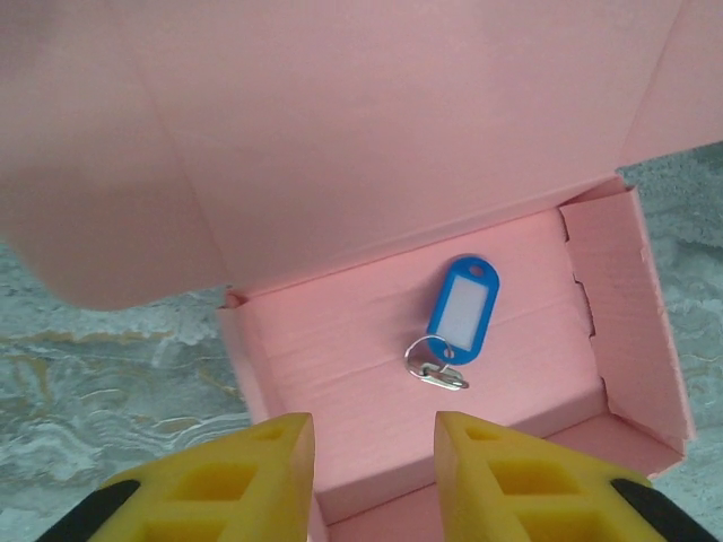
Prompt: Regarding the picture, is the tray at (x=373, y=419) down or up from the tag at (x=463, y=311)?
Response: Down.

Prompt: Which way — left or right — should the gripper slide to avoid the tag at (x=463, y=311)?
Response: Left.

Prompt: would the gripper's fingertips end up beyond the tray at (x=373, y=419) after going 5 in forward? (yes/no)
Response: Yes.

